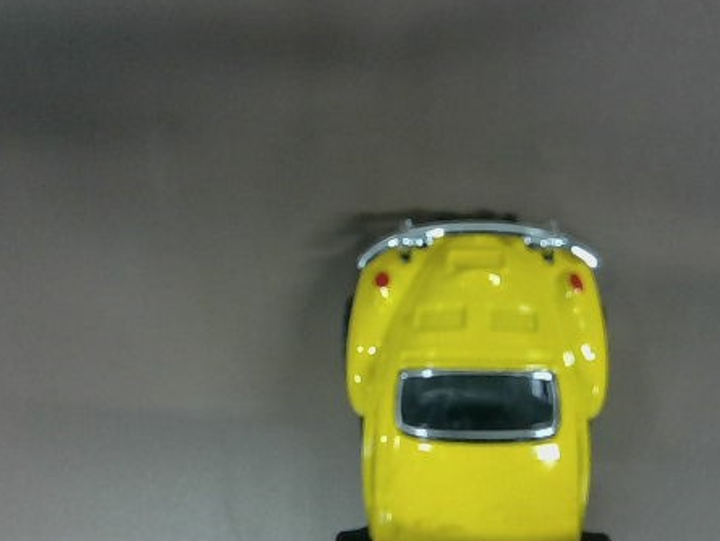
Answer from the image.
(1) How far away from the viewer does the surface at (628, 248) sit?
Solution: 13.5 centimeters.
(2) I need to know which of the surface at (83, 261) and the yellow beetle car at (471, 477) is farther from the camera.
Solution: The surface at (83, 261).
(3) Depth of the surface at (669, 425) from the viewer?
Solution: 14.9 centimeters.
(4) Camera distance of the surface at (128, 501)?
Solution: 17.7 centimeters.
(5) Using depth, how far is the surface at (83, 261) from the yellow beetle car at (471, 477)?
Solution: 8.6 centimeters.
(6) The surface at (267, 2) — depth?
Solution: 12.7 centimeters.
